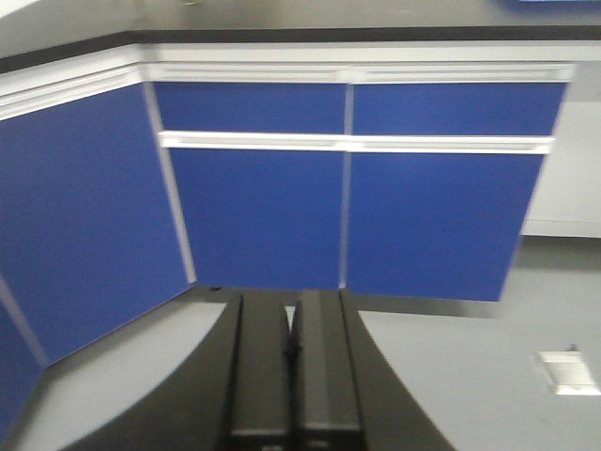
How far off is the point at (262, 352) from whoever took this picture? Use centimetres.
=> about 9.3 cm
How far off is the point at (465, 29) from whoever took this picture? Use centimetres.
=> about 76.2 cm
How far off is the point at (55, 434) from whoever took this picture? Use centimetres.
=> about 98.7 cm
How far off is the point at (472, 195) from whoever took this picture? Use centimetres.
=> about 97.3 cm
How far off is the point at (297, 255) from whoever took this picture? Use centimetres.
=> about 109.9 cm
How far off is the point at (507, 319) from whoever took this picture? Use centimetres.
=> about 123.3 cm
